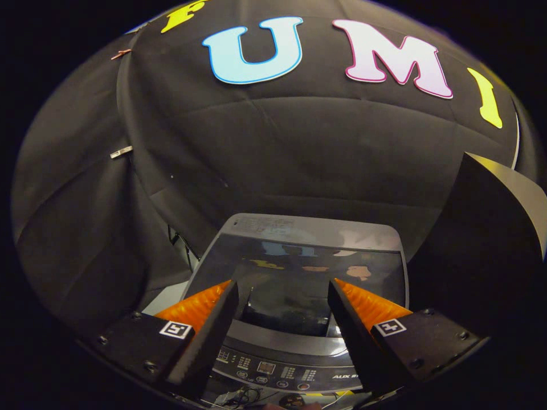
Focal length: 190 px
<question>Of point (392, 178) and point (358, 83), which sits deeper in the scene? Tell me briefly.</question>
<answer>Point (392, 178) is the farther one.</answer>
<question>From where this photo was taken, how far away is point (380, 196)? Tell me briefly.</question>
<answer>528 millimetres, roughly.</answer>
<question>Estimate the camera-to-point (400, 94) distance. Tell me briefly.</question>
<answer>Maybe 323 millimetres.</answer>
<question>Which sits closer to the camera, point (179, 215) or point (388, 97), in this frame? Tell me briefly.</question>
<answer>That would be point (388, 97).</answer>
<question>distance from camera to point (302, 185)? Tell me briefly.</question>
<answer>It's about 581 millimetres away.</answer>
